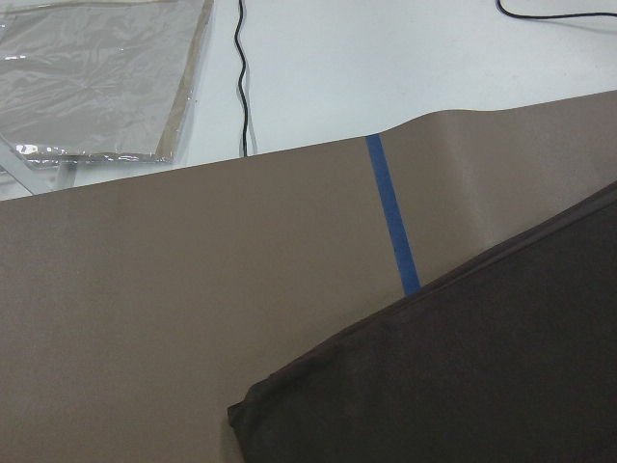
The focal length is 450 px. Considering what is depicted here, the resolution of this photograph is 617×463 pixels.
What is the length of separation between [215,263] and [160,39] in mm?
392

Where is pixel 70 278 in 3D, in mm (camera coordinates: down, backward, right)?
(30, -306, -163)

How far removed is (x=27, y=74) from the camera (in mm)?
553

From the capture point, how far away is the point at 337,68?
20.36 inches

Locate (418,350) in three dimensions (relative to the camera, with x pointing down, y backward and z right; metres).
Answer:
(0.066, -0.253, 0.062)

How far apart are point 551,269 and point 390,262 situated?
0.094 meters

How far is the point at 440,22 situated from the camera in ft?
1.763

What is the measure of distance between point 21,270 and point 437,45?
47.3cm

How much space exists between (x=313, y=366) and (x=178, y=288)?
10.3 centimetres

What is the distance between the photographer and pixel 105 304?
0.962ft

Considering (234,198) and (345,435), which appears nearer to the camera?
(345,435)

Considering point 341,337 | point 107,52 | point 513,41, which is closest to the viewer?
point 341,337

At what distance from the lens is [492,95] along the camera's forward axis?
1.554ft

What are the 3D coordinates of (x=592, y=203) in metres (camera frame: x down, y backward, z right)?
(-0.020, -0.285, 0.180)

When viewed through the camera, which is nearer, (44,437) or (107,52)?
(44,437)

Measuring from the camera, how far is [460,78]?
1.609 ft

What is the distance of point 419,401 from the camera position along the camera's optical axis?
0.793ft

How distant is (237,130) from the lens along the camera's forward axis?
488 mm

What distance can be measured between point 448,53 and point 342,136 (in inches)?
6.58

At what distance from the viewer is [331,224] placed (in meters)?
0.300

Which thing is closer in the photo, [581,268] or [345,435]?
[345,435]

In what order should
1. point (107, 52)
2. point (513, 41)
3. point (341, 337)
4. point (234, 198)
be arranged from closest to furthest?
point (341, 337)
point (234, 198)
point (513, 41)
point (107, 52)

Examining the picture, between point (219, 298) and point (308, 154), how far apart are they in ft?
0.403
